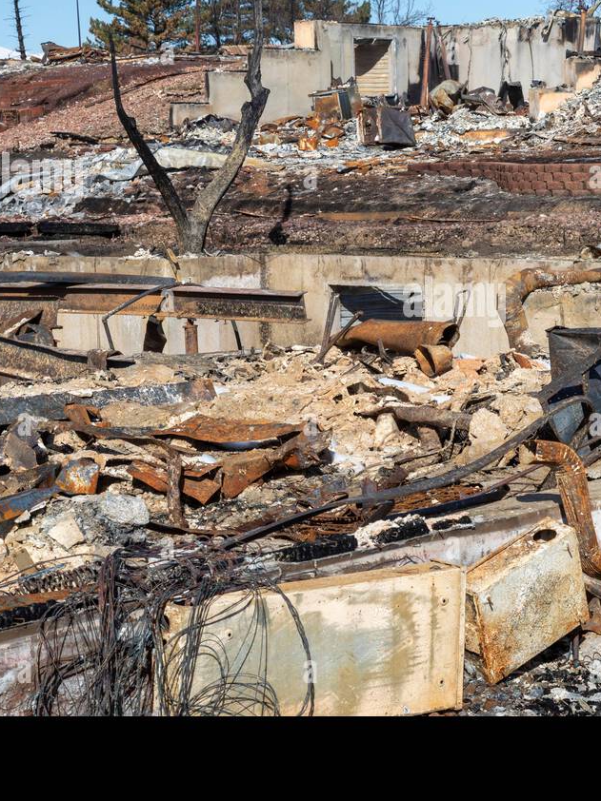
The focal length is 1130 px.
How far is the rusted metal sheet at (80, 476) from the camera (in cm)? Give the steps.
Opposite edges: (55, 477), (100, 477)
True span: about 24.4 cm
Apparent span = 100 - 55 = 45 px
Distance = focal length * true span / apparent span = 1130 * 24.4 / 45 = 612.7 cm
